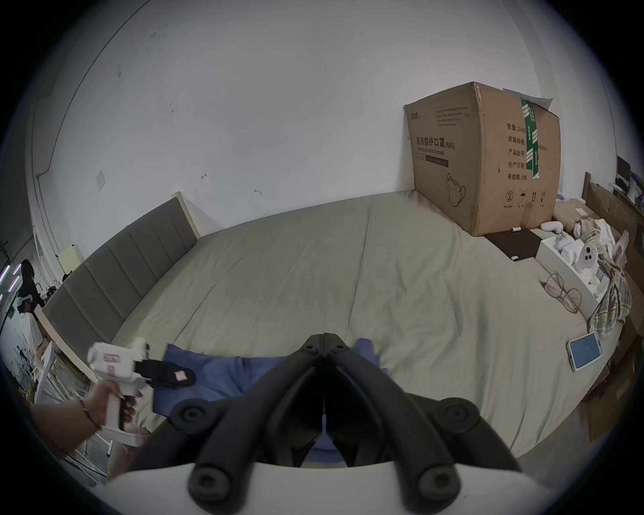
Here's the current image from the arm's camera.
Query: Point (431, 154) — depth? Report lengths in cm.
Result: 67.3 cm
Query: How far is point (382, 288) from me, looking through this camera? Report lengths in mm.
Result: 428 mm
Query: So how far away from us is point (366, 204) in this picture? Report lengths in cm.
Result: 90.6 cm
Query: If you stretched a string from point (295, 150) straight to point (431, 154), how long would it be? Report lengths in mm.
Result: 692 mm
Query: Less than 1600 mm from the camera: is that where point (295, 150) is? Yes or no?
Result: yes
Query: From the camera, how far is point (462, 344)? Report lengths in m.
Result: 0.259 m
